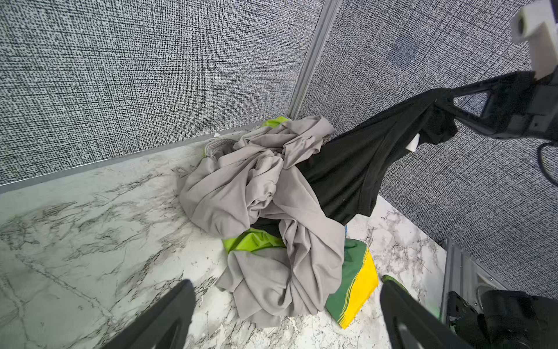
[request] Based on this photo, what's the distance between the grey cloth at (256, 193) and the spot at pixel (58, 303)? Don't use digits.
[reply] twenty-nine centimetres
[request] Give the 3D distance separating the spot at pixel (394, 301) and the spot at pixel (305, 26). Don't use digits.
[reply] seventy-six centimetres
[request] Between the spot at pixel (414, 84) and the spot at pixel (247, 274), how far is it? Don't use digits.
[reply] sixty-five centimetres
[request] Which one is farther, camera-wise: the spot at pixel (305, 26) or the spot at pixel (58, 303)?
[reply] the spot at pixel (305, 26)
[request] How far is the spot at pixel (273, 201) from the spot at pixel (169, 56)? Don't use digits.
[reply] thirty-seven centimetres
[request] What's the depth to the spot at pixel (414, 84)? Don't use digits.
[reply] fifty-seven centimetres
